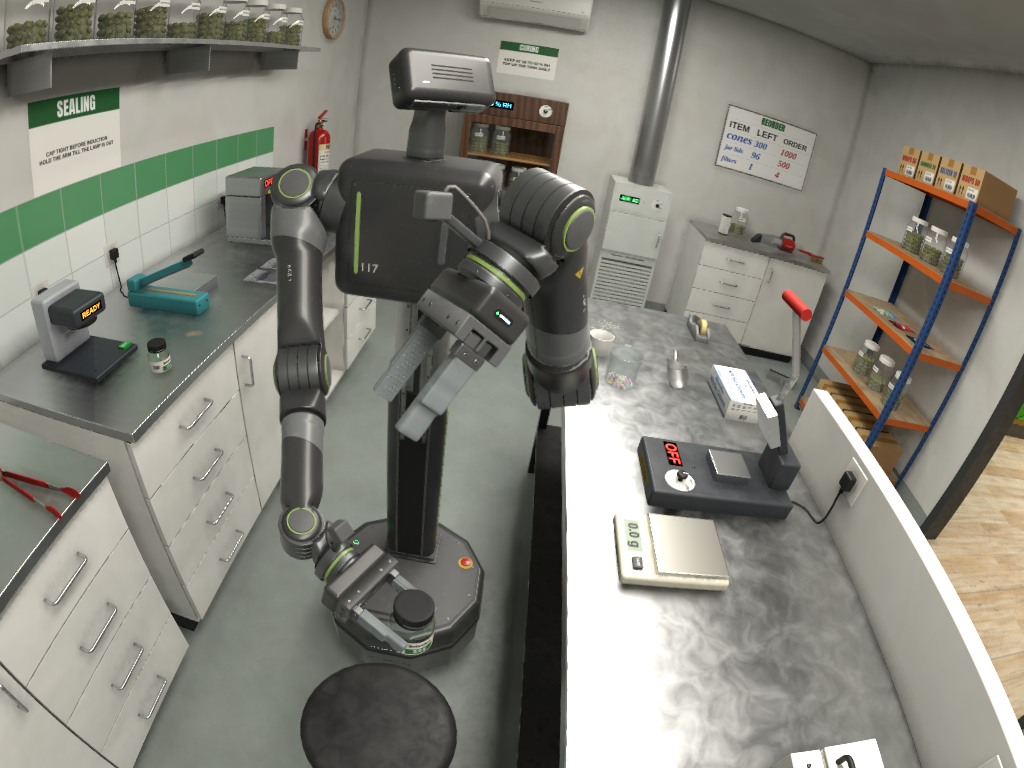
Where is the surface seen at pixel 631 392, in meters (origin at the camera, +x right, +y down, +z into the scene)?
(0.345, 0.025, 1.511)

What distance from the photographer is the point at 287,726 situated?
50.95 inches

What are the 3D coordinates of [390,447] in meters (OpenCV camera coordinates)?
(-0.333, 0.174, 1.428)

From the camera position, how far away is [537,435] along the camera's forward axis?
233.0 centimetres

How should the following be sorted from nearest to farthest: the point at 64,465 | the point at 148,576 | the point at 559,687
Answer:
the point at 64,465 → the point at 148,576 → the point at 559,687

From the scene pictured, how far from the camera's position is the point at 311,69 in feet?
9.14

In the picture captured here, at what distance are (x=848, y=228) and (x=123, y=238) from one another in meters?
4.73

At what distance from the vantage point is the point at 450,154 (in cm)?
391.7

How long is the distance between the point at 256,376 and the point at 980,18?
3506 mm

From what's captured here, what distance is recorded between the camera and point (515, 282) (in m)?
0.42

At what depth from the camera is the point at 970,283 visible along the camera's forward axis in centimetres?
224.3

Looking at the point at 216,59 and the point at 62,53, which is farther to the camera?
the point at 216,59

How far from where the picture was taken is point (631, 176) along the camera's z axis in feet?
12.18

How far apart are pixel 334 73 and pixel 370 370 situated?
2.12 meters

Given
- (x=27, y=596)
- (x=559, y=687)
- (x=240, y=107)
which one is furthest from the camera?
(x=240, y=107)

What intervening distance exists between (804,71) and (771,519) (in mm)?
3942

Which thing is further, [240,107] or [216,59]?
[240,107]

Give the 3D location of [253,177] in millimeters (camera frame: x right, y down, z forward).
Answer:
(-1101, -879, 1969)

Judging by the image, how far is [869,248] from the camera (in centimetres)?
331.7

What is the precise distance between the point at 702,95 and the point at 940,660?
4020 millimetres

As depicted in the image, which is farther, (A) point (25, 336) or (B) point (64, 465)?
(A) point (25, 336)

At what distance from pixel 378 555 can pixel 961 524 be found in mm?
3689

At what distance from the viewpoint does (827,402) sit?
1.22m
